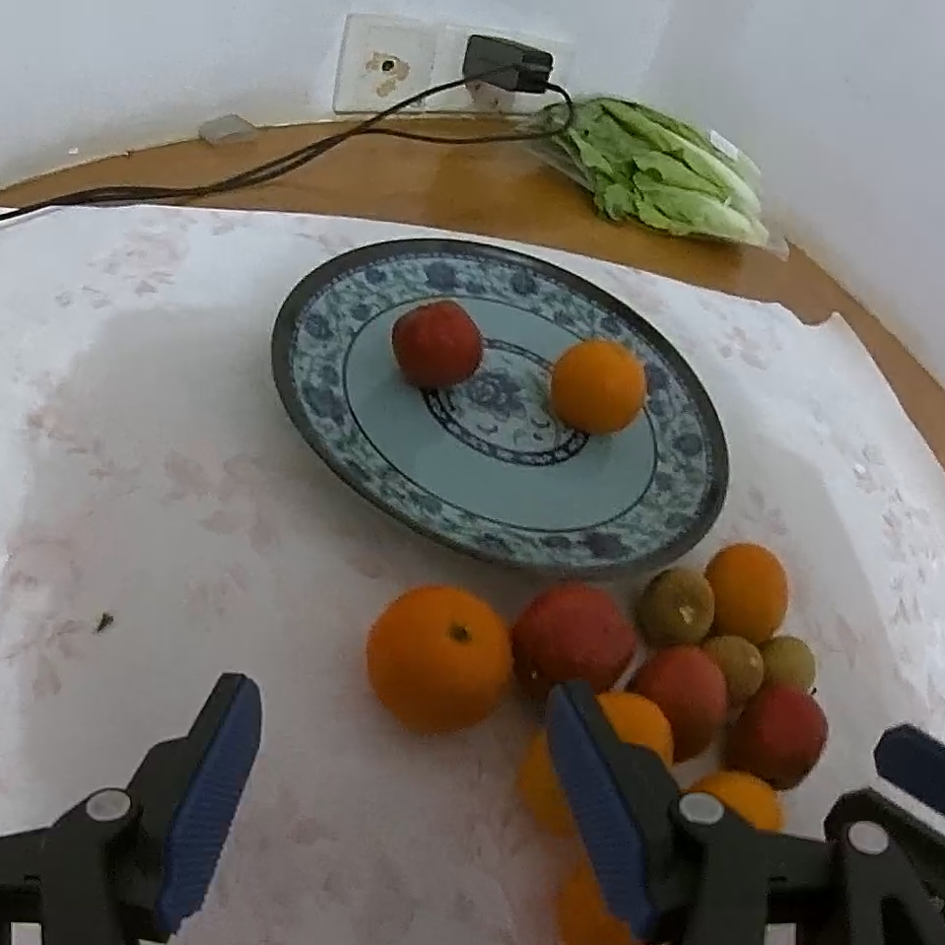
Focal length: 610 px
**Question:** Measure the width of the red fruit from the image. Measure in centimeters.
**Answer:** 3.1 centimeters

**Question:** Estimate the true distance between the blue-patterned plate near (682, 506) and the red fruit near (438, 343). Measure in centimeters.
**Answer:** 10.2 centimeters

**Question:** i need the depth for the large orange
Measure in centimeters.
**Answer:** 13.3 centimeters

